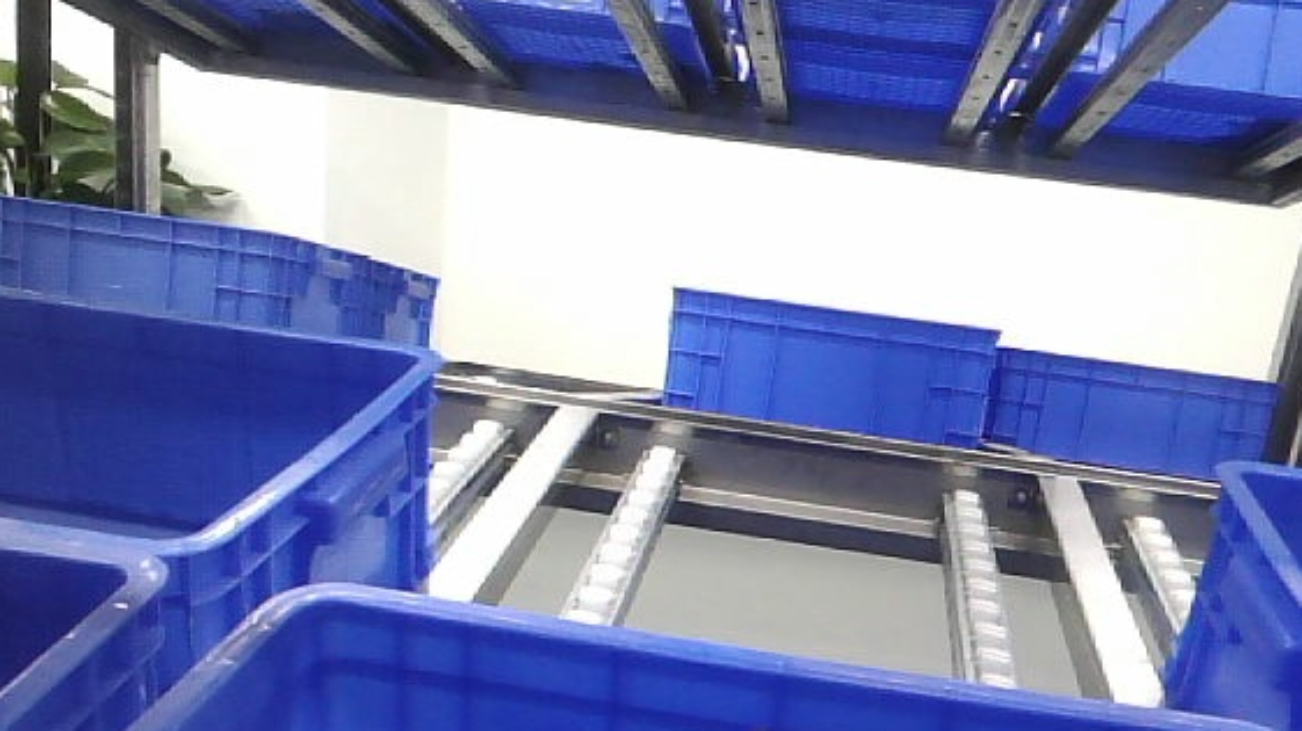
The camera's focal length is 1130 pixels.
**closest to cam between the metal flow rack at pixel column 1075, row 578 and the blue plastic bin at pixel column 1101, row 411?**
metal flow rack

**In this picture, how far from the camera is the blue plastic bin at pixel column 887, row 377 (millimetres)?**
1385

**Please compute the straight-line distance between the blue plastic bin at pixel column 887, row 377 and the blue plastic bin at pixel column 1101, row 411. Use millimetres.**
428

